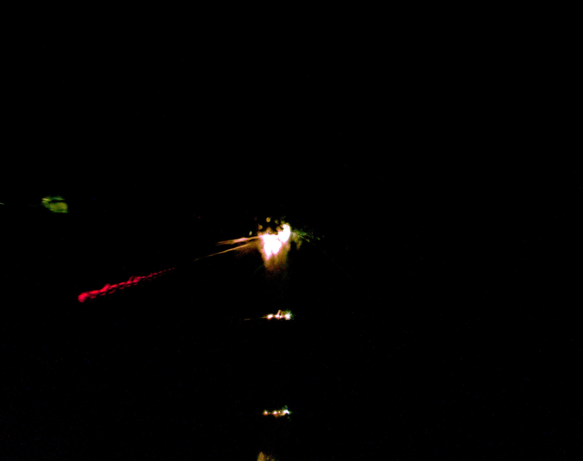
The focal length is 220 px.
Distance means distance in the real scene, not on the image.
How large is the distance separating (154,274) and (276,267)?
5.76 m

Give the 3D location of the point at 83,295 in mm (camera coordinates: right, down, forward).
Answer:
(-2279, 702, 2345)

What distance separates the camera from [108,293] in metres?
2.63

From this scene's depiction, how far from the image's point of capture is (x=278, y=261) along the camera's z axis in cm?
1066

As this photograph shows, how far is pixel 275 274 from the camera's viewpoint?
764 cm

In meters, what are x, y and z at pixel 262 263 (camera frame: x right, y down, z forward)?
(-1.57, 1.58, 10.23)

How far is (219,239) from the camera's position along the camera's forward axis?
18.4 m

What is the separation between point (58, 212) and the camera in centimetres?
654

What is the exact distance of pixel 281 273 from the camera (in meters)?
7.89

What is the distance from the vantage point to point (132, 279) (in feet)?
10.0

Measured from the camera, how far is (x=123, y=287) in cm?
284

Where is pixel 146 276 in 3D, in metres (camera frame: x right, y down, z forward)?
(-2.25, 0.71, 3.29)

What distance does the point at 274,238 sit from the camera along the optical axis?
1322 inches

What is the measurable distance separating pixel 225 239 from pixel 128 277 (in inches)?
683
